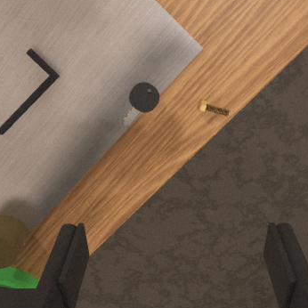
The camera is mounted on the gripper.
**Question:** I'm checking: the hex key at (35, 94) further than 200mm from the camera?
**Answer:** yes

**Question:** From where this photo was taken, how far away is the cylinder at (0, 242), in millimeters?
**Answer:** around 341mm

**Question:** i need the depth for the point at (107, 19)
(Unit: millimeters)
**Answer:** around 273mm

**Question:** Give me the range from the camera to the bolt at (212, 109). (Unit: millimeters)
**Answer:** around 297mm

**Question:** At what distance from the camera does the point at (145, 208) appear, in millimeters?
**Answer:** around 1365mm

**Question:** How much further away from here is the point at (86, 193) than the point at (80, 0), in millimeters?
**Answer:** around 84mm

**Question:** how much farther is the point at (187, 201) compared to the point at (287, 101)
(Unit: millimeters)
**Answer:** around 205mm

